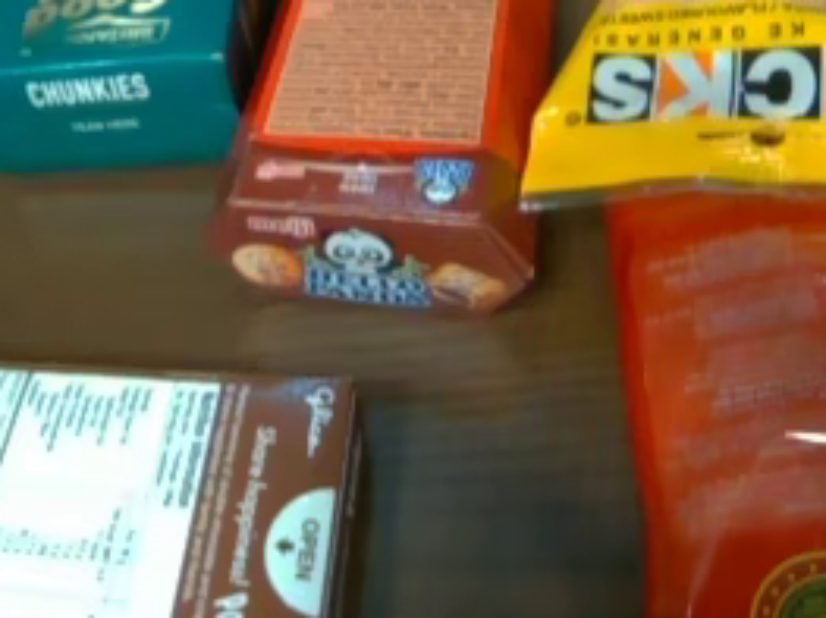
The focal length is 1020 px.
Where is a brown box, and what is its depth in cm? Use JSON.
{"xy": [372, 214], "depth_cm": 23.2}
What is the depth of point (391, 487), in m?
0.230
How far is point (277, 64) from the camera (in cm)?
26.2
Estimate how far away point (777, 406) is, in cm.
20.0
